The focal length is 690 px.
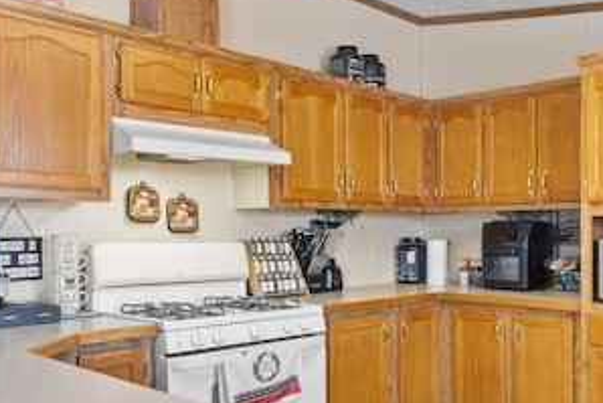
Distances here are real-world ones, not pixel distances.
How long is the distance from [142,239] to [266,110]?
84cm

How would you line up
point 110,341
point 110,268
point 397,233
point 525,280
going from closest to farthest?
point 110,341 → point 110,268 → point 525,280 → point 397,233

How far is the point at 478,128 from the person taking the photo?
4.00 m

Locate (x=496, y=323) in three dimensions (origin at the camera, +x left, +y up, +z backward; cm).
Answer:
(-105, -65, -354)

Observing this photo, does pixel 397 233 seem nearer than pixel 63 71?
No

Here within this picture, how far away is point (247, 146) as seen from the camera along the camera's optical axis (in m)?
3.23

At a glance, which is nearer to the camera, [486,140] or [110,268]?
[110,268]

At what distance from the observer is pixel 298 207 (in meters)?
3.53

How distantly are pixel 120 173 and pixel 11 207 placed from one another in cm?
49

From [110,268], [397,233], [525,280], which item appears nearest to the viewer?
[110,268]

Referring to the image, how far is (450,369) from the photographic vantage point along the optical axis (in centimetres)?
377

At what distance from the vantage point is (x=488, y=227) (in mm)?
3885

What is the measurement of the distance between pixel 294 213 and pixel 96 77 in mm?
1425

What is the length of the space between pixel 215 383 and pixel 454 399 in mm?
1622

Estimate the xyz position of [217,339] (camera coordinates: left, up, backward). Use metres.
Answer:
(0.32, -0.55, -2.75)

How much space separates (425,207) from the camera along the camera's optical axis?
4.16m

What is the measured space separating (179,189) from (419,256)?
1.61 metres

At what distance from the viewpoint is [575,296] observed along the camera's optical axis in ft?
11.3

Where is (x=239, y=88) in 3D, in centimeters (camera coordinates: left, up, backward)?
(27, 52, -328)

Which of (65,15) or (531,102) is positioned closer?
(65,15)

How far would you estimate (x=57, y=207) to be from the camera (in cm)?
306

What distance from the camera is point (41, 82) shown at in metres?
2.70

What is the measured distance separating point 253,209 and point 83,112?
1091 millimetres
